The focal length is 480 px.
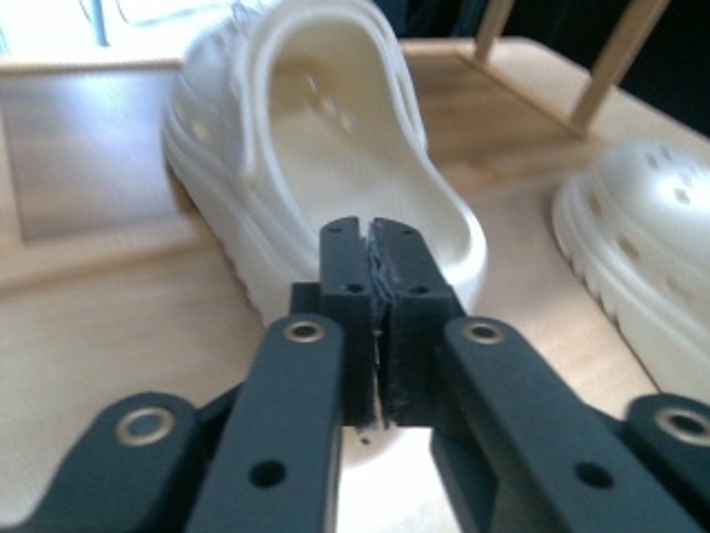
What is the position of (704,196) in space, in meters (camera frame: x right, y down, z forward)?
(0.175, -0.035, 0.247)

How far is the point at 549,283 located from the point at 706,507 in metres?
0.245

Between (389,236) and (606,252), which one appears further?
(606,252)

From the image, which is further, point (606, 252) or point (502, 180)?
point (502, 180)

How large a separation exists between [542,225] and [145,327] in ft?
0.832

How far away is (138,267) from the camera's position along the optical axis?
0.225m

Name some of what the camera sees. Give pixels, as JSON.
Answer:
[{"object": "clog", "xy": [331, 134]}]

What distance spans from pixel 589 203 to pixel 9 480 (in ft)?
1.026

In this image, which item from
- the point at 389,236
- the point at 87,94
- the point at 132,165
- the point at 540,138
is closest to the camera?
the point at 389,236

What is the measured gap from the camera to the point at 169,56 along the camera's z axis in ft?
1.248

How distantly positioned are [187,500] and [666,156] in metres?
0.313

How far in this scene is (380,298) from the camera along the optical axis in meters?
0.089

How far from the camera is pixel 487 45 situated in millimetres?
499

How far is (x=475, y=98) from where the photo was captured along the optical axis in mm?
450

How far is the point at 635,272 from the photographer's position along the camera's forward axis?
26.0 centimetres

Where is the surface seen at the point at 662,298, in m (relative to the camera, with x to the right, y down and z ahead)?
(0.152, 0.016, 0.244)

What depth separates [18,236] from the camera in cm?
21.5

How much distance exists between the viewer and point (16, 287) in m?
0.200
